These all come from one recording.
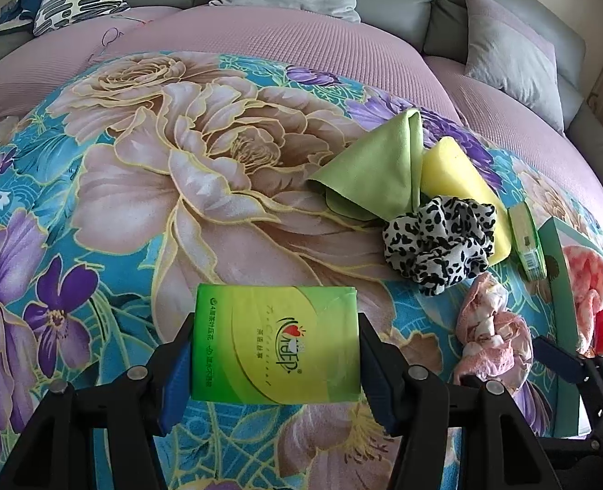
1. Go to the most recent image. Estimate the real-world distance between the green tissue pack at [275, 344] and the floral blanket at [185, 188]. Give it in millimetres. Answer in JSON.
{"answer_mm": 131}
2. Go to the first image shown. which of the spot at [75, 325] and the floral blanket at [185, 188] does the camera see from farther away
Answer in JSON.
{"answer": "floral blanket at [185, 188]"}
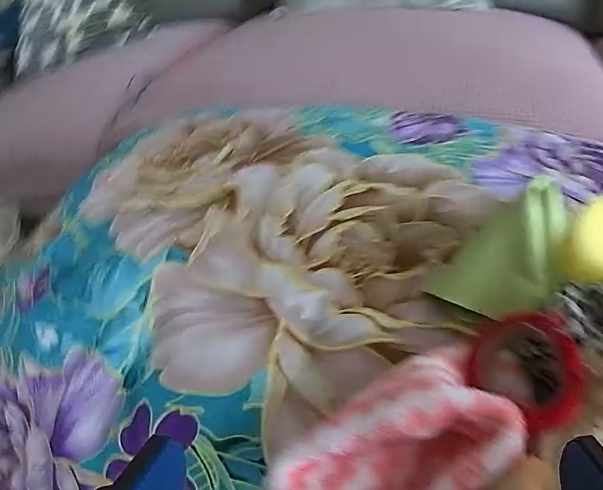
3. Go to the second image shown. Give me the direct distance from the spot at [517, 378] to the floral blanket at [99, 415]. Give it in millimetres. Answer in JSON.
{"answer_mm": 239}
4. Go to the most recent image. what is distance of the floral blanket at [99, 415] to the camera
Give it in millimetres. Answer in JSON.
{"answer_mm": 236}
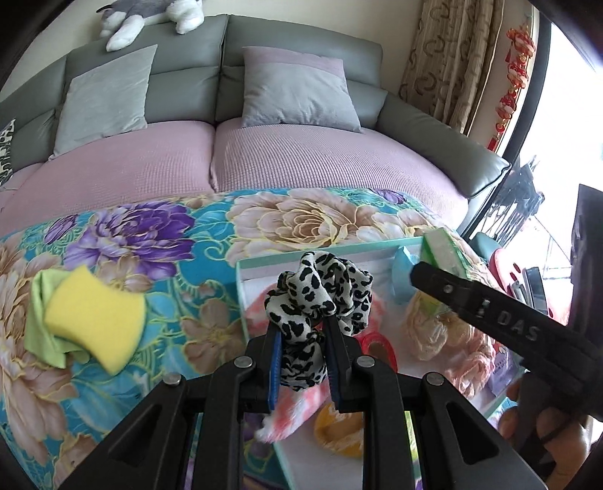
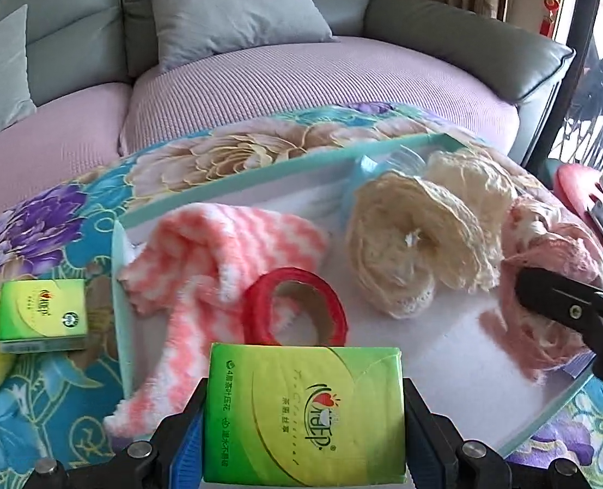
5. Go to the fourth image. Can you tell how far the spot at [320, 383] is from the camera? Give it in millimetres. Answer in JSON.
{"answer_mm": 95}
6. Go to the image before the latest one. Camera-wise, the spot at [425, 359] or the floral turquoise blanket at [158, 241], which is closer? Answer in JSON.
{"answer": "spot at [425, 359]"}
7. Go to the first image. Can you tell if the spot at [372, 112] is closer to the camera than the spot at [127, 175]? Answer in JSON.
{"answer": false}
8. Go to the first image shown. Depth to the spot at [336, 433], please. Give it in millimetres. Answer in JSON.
{"answer_mm": 121}
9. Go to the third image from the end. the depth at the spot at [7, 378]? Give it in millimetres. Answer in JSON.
{"answer_mm": 264}
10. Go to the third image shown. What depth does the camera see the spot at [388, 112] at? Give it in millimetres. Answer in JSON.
{"answer_mm": 862}
